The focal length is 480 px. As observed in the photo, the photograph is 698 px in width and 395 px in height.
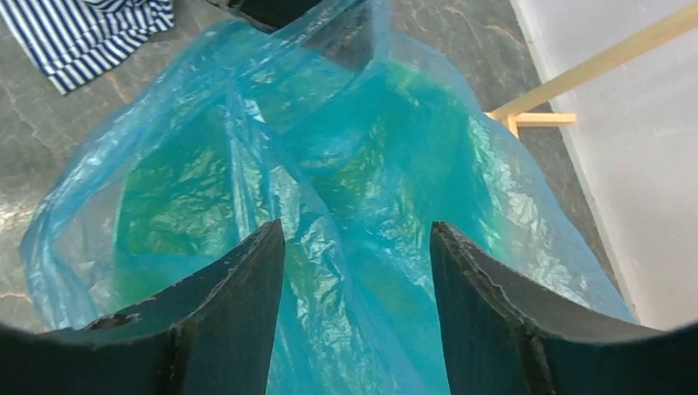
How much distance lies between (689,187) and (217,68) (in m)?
0.604

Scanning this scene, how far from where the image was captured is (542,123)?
0.641m

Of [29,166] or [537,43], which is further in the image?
[537,43]

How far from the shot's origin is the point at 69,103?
460 mm

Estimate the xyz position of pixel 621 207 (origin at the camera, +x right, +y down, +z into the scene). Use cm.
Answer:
(38.1, 1.4, 65.6)

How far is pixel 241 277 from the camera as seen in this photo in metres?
0.098

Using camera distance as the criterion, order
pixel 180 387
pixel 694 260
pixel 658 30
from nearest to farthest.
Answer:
1. pixel 180 387
2. pixel 658 30
3. pixel 694 260

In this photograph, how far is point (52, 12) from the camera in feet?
1.518

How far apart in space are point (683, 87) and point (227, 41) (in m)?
0.567

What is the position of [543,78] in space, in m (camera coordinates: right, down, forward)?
(0.283, -0.174, 0.679)

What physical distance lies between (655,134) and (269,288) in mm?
625

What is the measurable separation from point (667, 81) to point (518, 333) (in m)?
0.622

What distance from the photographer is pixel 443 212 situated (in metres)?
0.279

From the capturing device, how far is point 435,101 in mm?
281

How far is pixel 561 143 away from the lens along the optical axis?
2.193 ft

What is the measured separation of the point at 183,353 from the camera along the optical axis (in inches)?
2.55

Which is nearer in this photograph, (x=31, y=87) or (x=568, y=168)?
(x=31, y=87)

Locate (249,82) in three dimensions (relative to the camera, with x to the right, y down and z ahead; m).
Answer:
(-0.038, -0.044, 0.182)

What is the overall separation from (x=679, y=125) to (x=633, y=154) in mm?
72

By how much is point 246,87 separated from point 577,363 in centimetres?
15.9

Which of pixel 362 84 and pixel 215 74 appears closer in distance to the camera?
pixel 215 74

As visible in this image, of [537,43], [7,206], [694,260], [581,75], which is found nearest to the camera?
[7,206]

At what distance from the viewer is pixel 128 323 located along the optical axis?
74 millimetres
